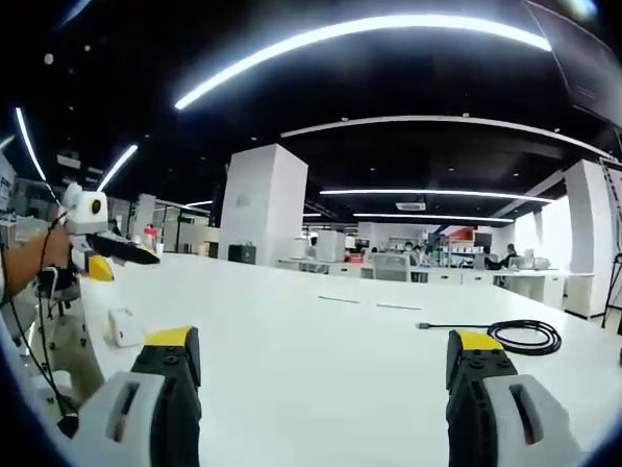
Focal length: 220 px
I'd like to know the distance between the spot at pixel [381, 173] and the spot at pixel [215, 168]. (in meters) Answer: Straight line: 3.596 meters.
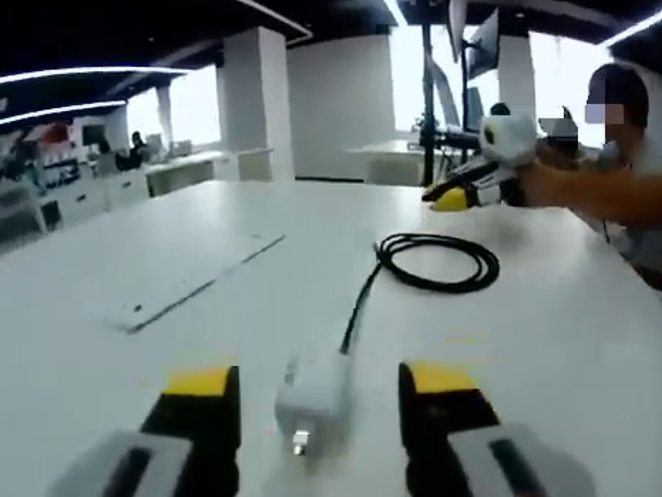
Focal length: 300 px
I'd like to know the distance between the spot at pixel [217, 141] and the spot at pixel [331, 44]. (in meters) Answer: Straight line: 2.807 meters.
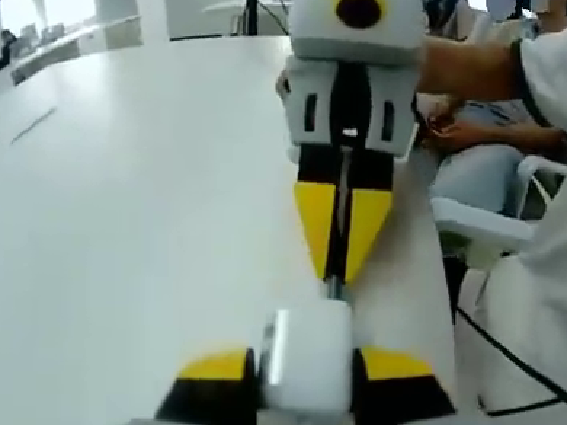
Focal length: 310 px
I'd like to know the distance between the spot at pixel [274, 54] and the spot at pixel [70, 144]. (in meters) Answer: Straight line: 0.397 meters.
